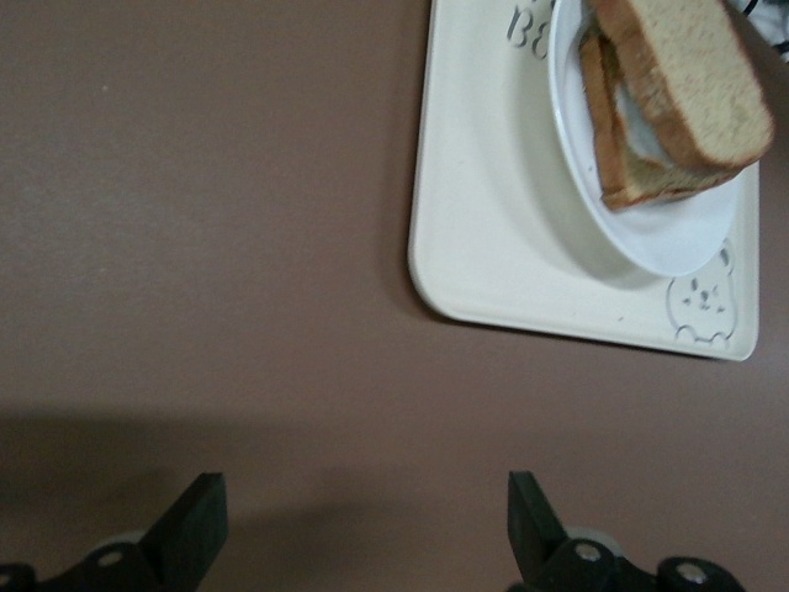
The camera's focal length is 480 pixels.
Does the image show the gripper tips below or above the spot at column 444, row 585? above
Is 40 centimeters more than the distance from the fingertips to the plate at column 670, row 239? yes
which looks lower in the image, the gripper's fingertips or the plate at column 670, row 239 the gripper's fingertips
